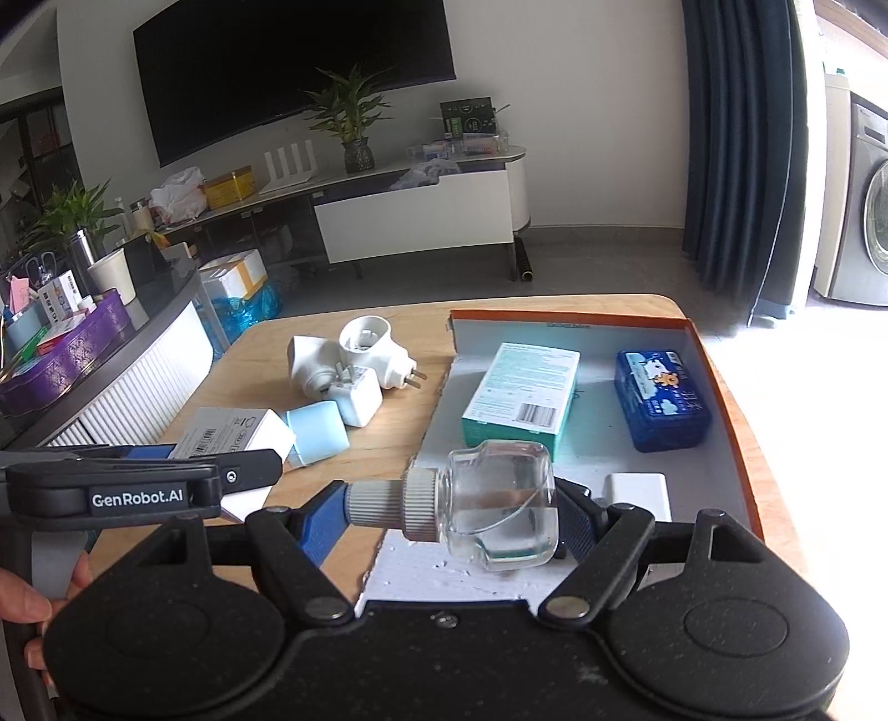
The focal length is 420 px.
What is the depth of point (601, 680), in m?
0.040
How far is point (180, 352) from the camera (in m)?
0.641
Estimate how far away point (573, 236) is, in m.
1.498
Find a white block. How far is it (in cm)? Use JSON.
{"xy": [636, 491], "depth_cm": 21.8}
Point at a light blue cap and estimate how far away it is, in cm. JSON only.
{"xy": [319, 432], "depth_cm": 29.2}
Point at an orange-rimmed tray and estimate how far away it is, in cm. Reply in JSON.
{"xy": [685, 473], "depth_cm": 24.7}
